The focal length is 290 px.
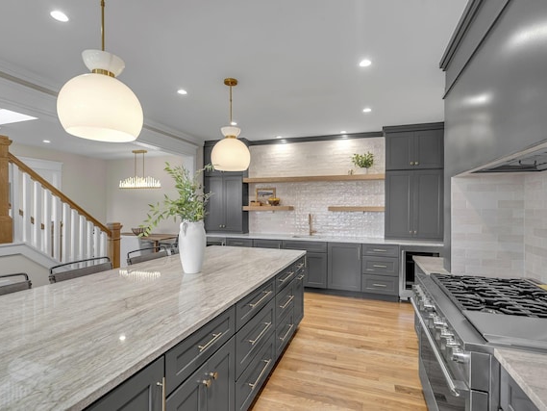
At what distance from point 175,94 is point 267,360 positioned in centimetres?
291

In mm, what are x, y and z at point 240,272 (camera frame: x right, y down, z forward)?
(-249, 513, 2219)

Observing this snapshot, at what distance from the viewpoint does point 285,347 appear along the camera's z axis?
114 inches

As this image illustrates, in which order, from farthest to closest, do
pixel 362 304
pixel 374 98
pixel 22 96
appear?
1. pixel 362 304
2. pixel 374 98
3. pixel 22 96

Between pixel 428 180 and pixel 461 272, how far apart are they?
249 centimetres

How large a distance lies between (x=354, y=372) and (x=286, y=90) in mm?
2853

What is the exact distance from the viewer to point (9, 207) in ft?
9.52

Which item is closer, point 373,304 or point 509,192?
point 509,192

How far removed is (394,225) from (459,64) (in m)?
2.92

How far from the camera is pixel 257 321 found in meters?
1.97

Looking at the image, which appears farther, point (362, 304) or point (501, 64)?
point (362, 304)

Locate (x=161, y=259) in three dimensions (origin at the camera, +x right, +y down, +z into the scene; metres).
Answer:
(-1.08, 0.52, 2.81)

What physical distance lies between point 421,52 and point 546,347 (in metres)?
2.24

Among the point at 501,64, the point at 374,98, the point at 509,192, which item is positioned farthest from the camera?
the point at 374,98

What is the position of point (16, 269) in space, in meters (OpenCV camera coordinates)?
(-2.57, 0.63, 2.89)

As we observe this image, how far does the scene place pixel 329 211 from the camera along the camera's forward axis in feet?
17.4

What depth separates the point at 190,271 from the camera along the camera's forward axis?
218cm

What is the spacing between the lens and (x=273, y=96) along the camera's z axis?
3416 mm

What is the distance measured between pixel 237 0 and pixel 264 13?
0.68ft

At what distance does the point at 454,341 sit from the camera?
4.06ft

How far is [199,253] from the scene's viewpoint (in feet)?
7.20

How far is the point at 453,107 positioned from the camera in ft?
7.62

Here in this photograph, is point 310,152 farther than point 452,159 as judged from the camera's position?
Yes
